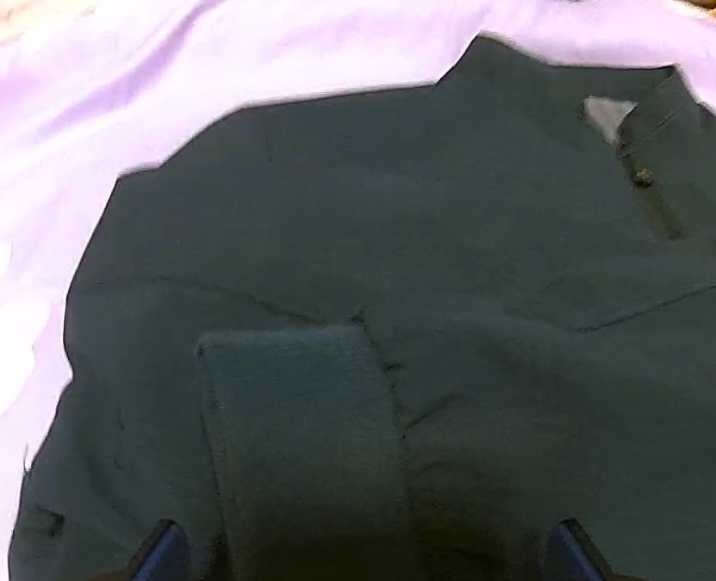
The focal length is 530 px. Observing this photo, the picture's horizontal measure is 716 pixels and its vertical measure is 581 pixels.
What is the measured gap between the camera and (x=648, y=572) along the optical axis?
105 mm

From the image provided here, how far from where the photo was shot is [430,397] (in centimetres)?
13.0

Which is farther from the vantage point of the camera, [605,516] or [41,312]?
[41,312]

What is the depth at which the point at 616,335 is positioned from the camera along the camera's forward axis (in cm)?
16.9

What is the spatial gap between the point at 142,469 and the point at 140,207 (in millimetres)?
131

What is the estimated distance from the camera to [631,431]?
0.12 m

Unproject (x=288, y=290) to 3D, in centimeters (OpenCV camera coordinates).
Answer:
(-2.3, 0.0, 17.3)

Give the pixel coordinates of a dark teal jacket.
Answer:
(537,318)

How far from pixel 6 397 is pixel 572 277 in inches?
9.39

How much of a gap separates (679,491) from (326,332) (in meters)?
0.11

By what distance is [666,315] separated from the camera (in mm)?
174

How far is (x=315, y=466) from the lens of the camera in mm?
121

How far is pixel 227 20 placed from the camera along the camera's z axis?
0.37 m

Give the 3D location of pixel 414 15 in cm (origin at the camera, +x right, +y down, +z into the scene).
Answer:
(4.2, -21.7, 37.1)

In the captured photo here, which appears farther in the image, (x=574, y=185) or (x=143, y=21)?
(x=143, y=21)

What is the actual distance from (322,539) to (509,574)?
0.05m

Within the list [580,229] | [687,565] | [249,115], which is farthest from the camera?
[249,115]

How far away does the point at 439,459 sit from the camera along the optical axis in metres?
0.12

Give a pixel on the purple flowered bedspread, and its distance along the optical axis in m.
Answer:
(19,138), 0.334 m
